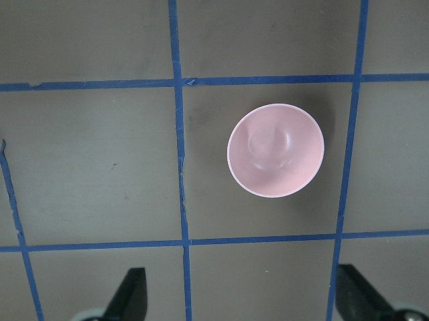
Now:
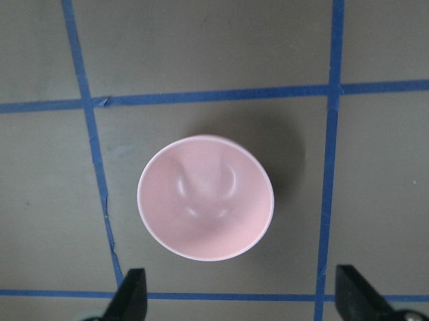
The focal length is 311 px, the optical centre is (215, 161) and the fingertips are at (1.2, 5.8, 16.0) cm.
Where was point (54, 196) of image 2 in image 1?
[139, 157]
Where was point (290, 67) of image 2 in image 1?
[329, 61]
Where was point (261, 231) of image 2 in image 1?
[310, 176]
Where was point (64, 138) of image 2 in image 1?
[155, 109]
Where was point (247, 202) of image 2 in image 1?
[296, 158]
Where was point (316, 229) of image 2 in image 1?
[339, 181]
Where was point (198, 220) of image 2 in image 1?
[259, 172]
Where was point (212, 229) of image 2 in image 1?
[270, 178]
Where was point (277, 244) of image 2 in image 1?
[310, 193]
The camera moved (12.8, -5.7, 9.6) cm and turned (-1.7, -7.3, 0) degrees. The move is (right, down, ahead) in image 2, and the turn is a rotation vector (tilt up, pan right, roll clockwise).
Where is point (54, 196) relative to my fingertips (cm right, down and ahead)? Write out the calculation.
Match in image 1: (139, 157)
Lens distortion: small
With the camera's turn undone = (139, 157) rotated by (1.7, 7.3, 0) degrees = (180, 148)
Disparity in x = 180 - 54 = 126 px
Pixels from centre = 180 - 215 = -35 px
Depth = (focal length * move right - pixels from centre * move ahead) / disparity = (311 * 12.8 - (-35) * 9.6) / 126 = (3980.8 - (-336)) / 126 = 4316.8 / 126 = 34.3 cm
Right of the camera = (x - centre x) * depth / focal length = (54 - 215) * 34.3 / 311 = -17.8 cm
Down from the camera = (y - centre y) * depth / focal length = (196 - 161) * 34.3 / 311 = 3.9 cm
Offset = (right, down, depth) - fingertips = (-17.8, 3.9, 34.3) - (1.2, 5.8, 16.0) = (-19.0, -1.9, 18.3) cm
Would the fingertips close on that exact spot? no
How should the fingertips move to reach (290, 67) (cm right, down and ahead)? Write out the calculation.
Match in image 1: (329, 61)
Lens distortion: small
With the camera's turn undone = (329, 61) rotated by (1.7, 7.3, 0) degrees = (378, 45)
Disparity in x = 378 - 290 = 88 px
Pixels from centre = 378 - 215 = 163 px
Depth = (focal length * move right - pixels from centre * move ahead) / disparity = (311 * 12.8 - 163 * 9.6) / 88 = (3980.8 - 1564.8) / 88 = 2416 / 88 = 27.5 cm
Right of the camera = (x - centre x) * depth / focal length = (290 - 215) * 27.5 / 311 = 6.6 cm
Down from the camera = (y - centre y) * depth / focal length = (67 - 161) * 27.5 / 311 = -8.3 cm
Offset = (right, down, depth) - fingertips = (6.6, -8.3, 27.5) - (1.2, 5.8, 16.0) = (5.4, -14.1, 11.5) cm
Would the fingertips close on that exact spot? no
